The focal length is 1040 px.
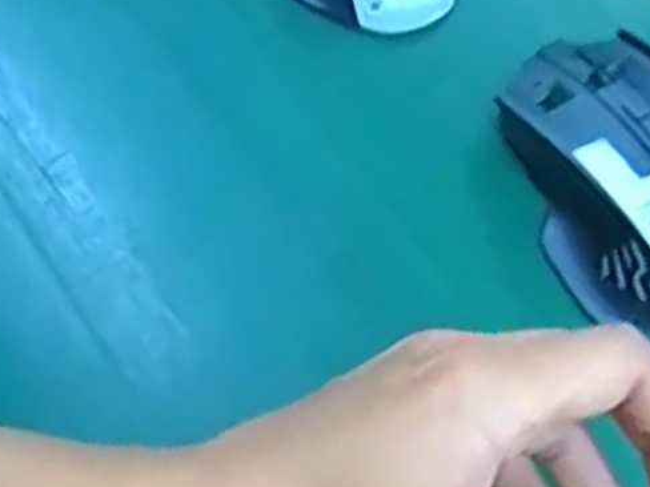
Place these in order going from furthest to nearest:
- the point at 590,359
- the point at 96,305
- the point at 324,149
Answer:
the point at 324,149, the point at 96,305, the point at 590,359

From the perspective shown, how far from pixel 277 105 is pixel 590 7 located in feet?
0.405

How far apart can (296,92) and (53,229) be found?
0.342ft

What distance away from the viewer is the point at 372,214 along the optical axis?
1.228 ft

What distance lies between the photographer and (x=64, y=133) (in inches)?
14.55

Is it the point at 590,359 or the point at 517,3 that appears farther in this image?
the point at 517,3

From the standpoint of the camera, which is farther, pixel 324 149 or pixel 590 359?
pixel 324 149

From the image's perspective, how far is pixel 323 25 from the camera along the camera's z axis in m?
0.391

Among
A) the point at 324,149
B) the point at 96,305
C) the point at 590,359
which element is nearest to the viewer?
the point at 590,359

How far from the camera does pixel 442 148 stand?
0.380 meters

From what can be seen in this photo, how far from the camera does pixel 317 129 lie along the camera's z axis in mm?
383

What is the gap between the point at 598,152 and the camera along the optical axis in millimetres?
346

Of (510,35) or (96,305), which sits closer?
(96,305)

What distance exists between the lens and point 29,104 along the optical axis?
37.2 centimetres

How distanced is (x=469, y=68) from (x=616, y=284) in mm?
95

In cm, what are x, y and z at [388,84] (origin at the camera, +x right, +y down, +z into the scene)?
(2.3, -6.0, 38.7)

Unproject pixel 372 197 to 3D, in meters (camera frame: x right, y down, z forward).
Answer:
(0.016, -0.017, 0.377)

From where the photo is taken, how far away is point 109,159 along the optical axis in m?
0.370

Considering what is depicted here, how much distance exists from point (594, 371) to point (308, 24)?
19.7cm

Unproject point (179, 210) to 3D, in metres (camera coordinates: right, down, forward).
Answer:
(-0.052, -0.012, 0.366)

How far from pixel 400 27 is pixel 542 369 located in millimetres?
183

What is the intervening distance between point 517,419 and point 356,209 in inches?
5.91

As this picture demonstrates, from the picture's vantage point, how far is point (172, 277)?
0.351 metres
